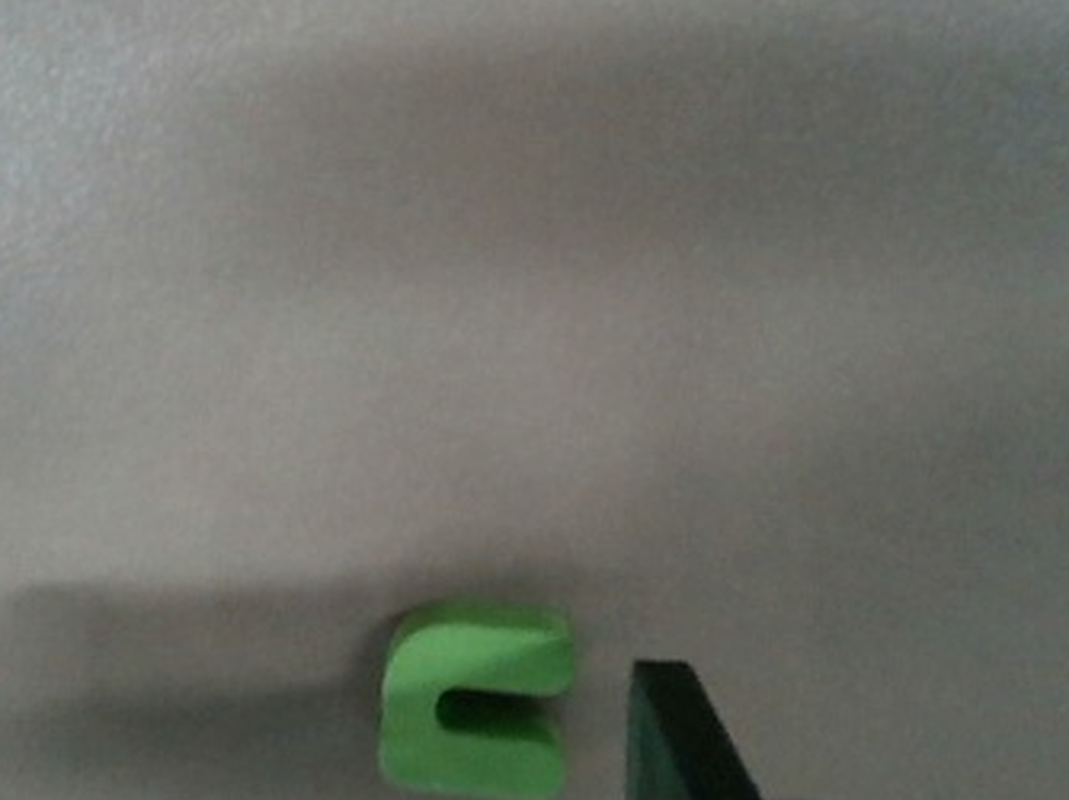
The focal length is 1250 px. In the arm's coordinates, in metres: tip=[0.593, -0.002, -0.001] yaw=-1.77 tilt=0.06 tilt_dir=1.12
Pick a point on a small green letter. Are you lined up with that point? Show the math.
Small green letter: at (478, 705)
Where the gripper would land: (304, 714)
Offset right in the image ≈ 0.023 m
Offset up in the image ≈ 0.002 m
Image right, in the arm's axes = (cos(yaw), sin(yaw)) = (cos(-1.77), sin(-1.77)) = (-0.198, -0.980)
Image up, in the arm's axes = (-sin(yaw), cos(yaw)) = (0.980, -0.198)
Move = offset right × image right + offset up × image up = 0.023 × (-0.198, -0.980) + 0.002 × (0.980, -0.198) = (-0.003, -0.023) m
Target = tip + move = (0.593, -0.002) + (-0.003, -0.023) = (0.590, -0.025) m
Length of the move = √((-0.003)² + (-0.023)²) = 0.023 m
Lined up (within 0.02 m)? 0.023 ≥ 0.02, so no
